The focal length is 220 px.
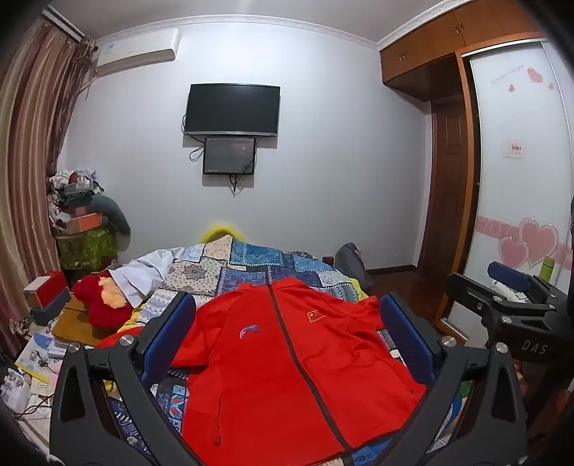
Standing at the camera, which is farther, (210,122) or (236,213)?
(236,213)

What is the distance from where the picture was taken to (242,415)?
0.951 feet

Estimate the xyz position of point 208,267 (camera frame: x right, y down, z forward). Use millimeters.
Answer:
(-353, 161, 923)

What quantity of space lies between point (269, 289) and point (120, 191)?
1686 mm

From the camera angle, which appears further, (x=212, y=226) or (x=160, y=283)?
(x=212, y=226)

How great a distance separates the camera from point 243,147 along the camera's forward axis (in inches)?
63.08

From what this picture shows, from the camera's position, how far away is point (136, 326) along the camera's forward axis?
0.465 metres

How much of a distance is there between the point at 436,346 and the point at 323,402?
32.9cm

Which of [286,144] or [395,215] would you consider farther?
[395,215]

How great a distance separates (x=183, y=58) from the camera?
1328mm

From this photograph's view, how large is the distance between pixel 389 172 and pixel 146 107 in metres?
2.377

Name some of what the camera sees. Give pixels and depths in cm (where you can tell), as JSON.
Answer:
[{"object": "wardrobe", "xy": [517, 172]}, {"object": "white sheet", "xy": [144, 272], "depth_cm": 77.5}, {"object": "red zip-up jacket", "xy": [280, 358], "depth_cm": 45.6}, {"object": "patchwork bedspread", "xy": [251, 265], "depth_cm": 101.1}, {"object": "TV", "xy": [231, 109], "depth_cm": 151.2}, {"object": "red plush toy", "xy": [100, 301]}]

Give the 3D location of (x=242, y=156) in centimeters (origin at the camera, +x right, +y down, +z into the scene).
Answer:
(-35.1, -58.2, 161.9)

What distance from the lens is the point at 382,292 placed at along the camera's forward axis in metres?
1.867

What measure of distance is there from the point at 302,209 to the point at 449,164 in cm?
164.5

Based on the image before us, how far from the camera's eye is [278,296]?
696mm

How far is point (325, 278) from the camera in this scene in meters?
0.901

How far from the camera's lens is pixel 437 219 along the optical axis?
6.525ft
